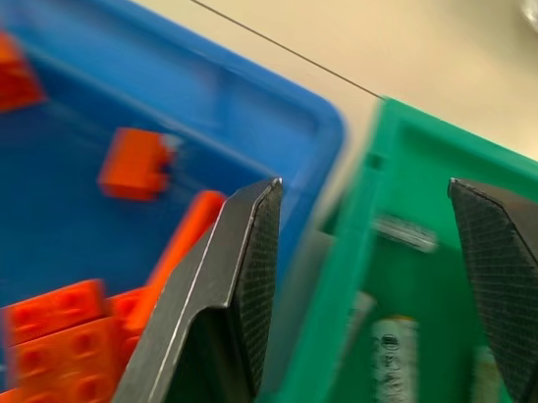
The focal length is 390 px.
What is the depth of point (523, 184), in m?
0.16
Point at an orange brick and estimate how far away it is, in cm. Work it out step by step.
Location: (62, 309)
Opposite edges: (48, 293), (60, 330)
Size in pixels = sqrt((60 - 48)^2 + (330 - 293)^2) = 39 px
Actual size ≈ 1.4 cm
Distance = focal length * actual size / size in pixels = 390 * 1.4 / 39 = 14.0 cm
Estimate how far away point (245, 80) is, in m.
0.17
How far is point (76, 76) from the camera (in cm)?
21.8
